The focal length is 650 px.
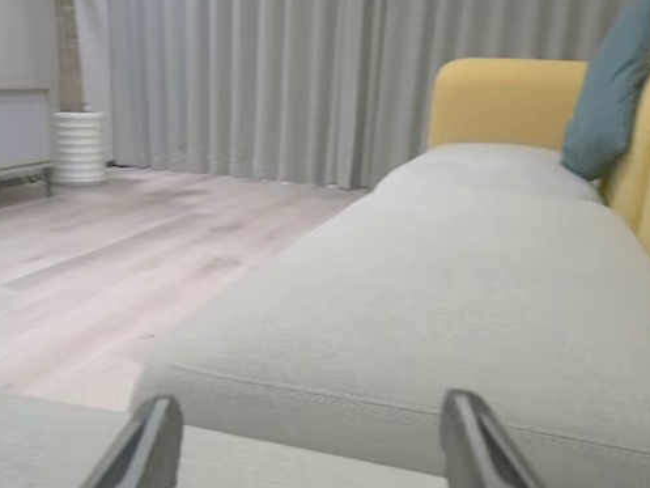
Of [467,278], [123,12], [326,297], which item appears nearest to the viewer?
[326,297]

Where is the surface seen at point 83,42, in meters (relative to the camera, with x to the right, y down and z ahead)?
(-1.347, -1.102, 3.777)

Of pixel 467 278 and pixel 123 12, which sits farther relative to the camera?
pixel 123 12

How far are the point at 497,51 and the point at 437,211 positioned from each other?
2597 mm

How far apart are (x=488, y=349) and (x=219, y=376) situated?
9.20 inches

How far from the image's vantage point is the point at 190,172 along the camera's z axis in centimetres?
405.9

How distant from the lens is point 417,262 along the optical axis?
0.776m

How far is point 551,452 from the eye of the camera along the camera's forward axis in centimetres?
46.9

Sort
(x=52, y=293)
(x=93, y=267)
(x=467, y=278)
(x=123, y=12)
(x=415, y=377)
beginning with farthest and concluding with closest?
1. (x=123, y=12)
2. (x=93, y=267)
3. (x=52, y=293)
4. (x=467, y=278)
5. (x=415, y=377)

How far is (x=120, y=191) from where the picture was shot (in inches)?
130.23

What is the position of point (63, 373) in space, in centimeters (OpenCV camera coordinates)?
(-52.8, 25.8, 125.8)

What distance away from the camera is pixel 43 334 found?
1.450 metres

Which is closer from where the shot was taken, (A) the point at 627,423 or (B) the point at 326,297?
(A) the point at 627,423

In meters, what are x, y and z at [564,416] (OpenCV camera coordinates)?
(0.183, 0.131, 0.483)

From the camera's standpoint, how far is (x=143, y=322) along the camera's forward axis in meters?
1.550

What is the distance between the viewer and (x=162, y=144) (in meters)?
4.077

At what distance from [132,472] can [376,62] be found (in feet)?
12.123

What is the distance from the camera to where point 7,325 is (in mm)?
1488

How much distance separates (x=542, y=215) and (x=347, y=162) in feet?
8.456

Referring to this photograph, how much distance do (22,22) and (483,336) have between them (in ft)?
11.198

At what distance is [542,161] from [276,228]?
107.9 cm

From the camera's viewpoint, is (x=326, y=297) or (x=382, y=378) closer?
(x=382, y=378)

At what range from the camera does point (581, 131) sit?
5.684 feet
